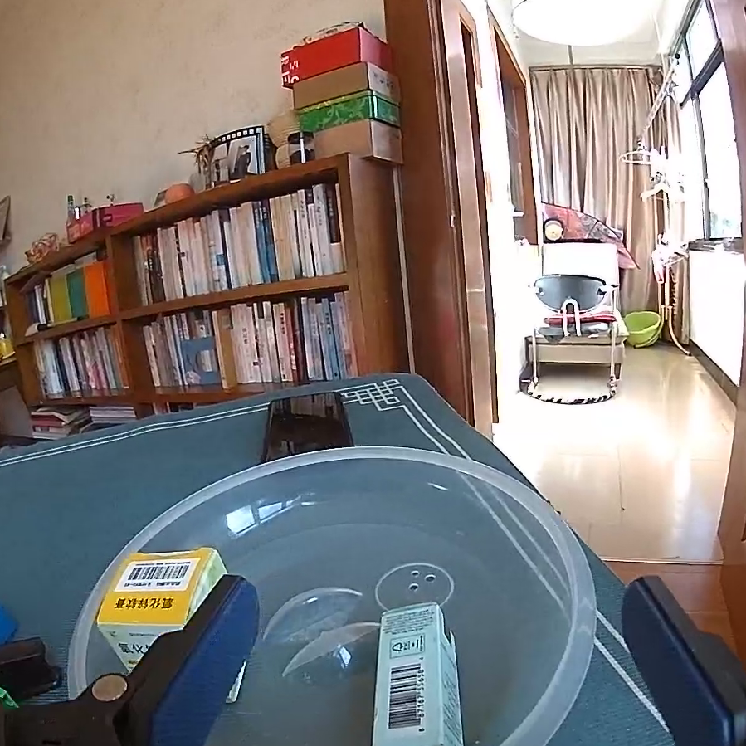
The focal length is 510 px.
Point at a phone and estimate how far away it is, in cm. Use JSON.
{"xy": [303, 424], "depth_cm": 44.2}
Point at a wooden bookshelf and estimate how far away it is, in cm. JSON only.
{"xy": [372, 281], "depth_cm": 104.4}
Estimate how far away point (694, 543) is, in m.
1.46
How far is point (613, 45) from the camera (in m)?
3.17
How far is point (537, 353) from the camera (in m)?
3.22
